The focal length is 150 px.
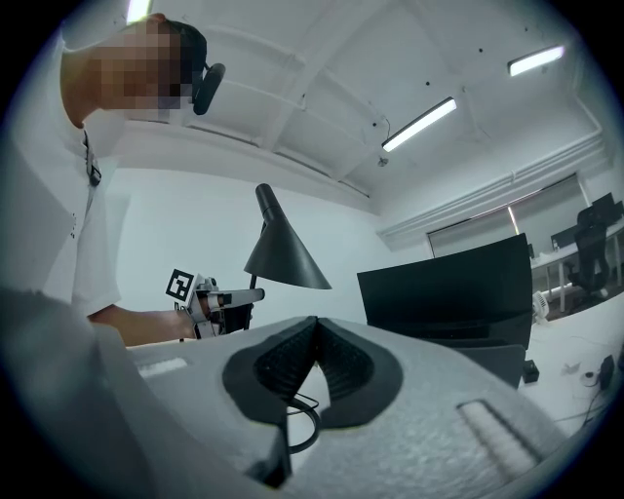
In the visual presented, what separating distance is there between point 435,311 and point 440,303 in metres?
0.034

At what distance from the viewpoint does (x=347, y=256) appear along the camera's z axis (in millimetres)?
2321

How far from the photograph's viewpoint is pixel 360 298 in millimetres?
2213

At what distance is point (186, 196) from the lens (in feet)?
4.185

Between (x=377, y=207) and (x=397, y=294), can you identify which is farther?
(x=377, y=207)

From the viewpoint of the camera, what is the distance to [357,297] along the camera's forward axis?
2.185 meters

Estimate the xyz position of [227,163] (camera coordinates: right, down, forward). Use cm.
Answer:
(-127.6, -124.1, 183.7)

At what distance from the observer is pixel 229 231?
1.460 metres

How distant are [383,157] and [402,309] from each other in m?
2.599

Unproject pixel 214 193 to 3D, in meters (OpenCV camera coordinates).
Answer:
(-1.153, -0.618, 1.464)

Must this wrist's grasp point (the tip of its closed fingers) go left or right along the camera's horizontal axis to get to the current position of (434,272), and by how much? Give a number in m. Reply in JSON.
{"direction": "right", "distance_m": 0.404}

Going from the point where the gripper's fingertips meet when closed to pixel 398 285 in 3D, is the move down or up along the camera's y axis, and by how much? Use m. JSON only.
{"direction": "down", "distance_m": 0.091}

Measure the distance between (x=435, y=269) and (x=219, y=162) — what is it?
2.601m

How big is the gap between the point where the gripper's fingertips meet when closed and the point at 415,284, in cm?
50.8

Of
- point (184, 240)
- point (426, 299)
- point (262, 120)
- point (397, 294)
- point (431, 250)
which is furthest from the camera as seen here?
point (431, 250)

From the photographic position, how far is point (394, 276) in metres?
0.513

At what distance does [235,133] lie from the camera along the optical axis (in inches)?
77.24

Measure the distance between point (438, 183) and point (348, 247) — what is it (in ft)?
7.448

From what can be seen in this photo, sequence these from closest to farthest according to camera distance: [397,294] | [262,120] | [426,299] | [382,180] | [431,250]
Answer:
[426,299]
[397,294]
[262,120]
[431,250]
[382,180]

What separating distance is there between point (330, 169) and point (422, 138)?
6.469 ft

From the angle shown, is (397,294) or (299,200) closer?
(397,294)

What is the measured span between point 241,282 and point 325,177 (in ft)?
8.155

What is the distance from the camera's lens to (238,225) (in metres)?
1.531

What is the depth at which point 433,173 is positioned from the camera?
233.1 centimetres

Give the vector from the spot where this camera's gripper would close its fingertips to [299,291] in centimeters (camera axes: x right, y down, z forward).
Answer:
(-15.8, 48.3, 159.5)

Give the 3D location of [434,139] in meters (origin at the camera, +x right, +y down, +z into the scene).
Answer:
(2.299, -2.041, 1.963)

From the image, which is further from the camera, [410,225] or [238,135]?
[410,225]
